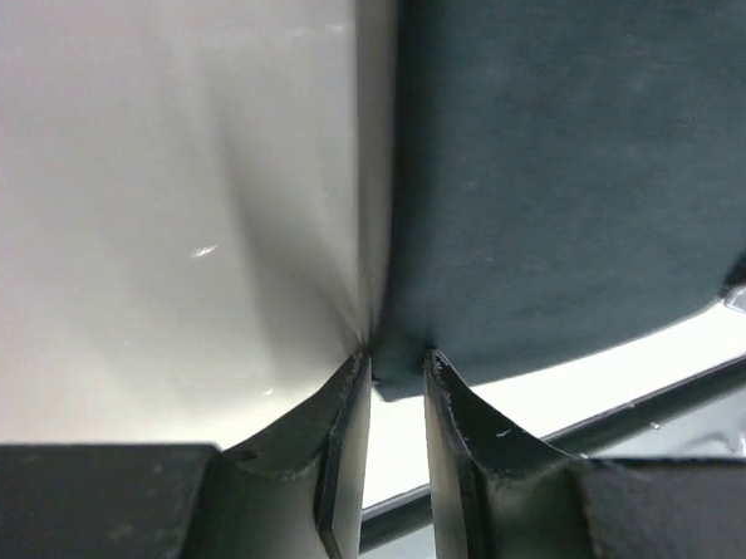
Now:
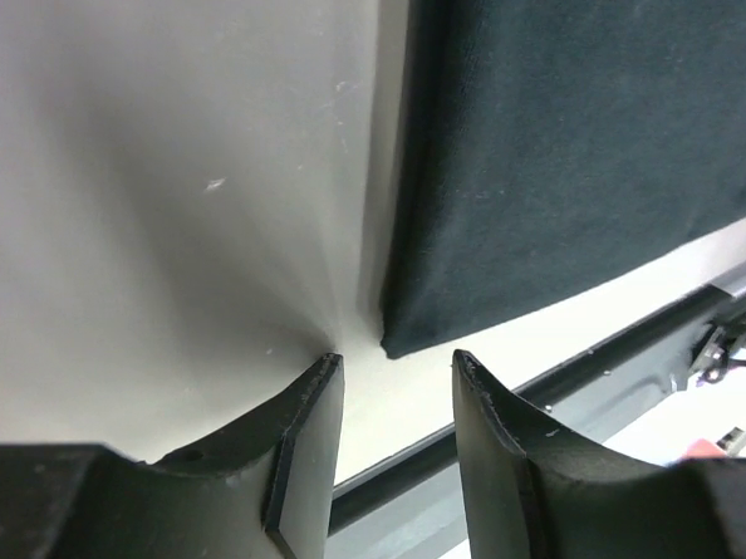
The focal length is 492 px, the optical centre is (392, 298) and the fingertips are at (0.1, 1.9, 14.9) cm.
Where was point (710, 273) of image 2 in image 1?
out of view
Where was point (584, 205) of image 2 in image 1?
[596, 269]
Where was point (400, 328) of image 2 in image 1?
[391, 370]
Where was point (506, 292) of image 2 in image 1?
[508, 348]
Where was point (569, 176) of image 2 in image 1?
[573, 243]
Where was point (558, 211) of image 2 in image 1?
[563, 275]
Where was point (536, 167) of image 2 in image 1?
[531, 236]
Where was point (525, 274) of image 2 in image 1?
[529, 332]
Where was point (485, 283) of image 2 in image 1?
[481, 339]
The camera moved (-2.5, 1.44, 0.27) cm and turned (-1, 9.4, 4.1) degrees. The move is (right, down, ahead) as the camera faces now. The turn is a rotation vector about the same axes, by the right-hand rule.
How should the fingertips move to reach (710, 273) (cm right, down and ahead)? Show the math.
Match in image 1: out of view, so can't triangulate
Depth by eye ~ 31.3 cm
Right of the camera ~ 20.5 cm
Down from the camera ~ -1.6 cm
Offset = (right, down, depth) - fingertips = (20.5, -1.6, 31.3) - (0.1, 1.9, 14.9) = (20.4, -3.5, 16.4) cm
Is that point where the fingertips would close? no
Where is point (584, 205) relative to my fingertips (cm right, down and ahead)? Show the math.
Match in image 1: (596, 269)
Lens distortion: small
Corrected for the turn = (596, 269) rotated by (1, -9.4, -4.1) degrees = (504, 251)
Shift in x = 504 - 584 = -80 px
Pixels from centre = 504 - 392 = 112 px
Depth = (focal length * move right - pixels from centre * move ahead) / shift = (492 * (-2.5) - 112 * 0.27) / (-80) = (-1230 - 30.24) / (-80) = -1260.24 / (-80) = 15.8 cm
Right of the camera = (x - centre x) * depth / focal length = (584 - 392) * 15.8 / 492 = 6.2 cm
Down from the camera = (y - centre y) * depth / focal length = (205 - 298) * 15.8 / 492 = -3.0 cm
Offset = (right, down, depth) - fingertips = (6.2, -3.0, 15.8) - (0.1, 1.9, 14.9) = (6.1, -4.9, 0.9) cm
Is that point where the fingertips would close? no
